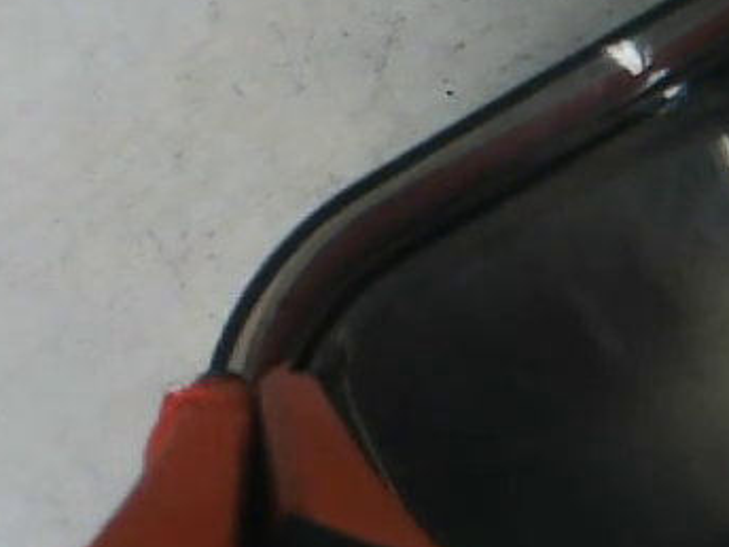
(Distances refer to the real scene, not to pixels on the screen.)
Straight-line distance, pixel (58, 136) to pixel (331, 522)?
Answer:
128 mm.
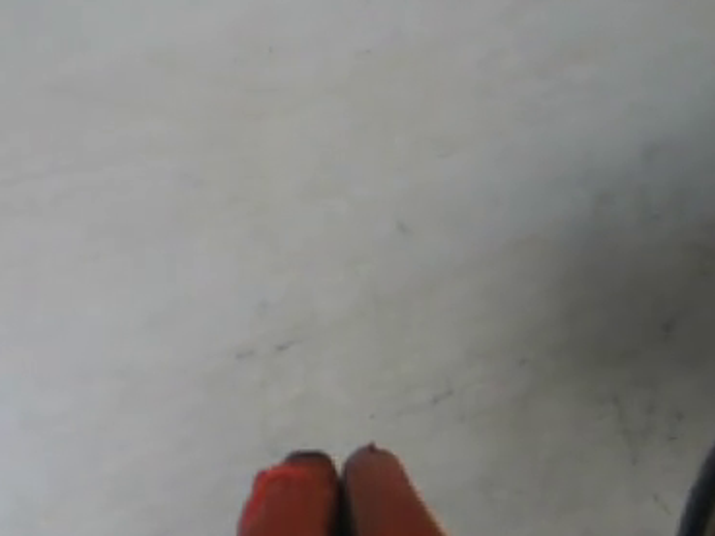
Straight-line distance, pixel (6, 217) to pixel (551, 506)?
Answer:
112 mm.
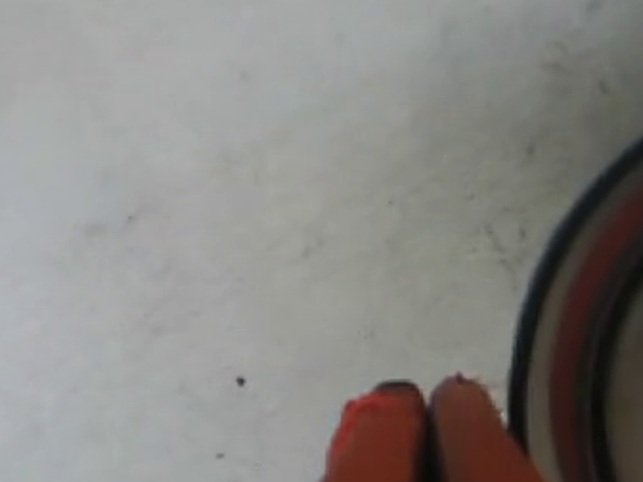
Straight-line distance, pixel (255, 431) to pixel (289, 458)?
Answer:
8 mm.
